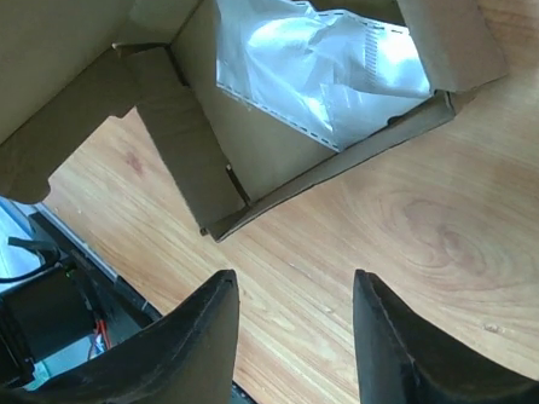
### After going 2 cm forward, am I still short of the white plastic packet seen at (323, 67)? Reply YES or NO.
YES

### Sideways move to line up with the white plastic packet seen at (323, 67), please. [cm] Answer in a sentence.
The left/right gap between the gripper fingers and the white plastic packet seen at (323, 67) measures 1.4 cm to the right.

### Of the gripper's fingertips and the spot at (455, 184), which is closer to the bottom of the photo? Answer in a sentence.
The gripper's fingertips are closer to the bottom edge than the spot at (455, 184).

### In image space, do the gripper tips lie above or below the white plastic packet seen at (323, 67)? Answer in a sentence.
The gripper tips appear below the white plastic packet seen at (323, 67) in the 2D image.

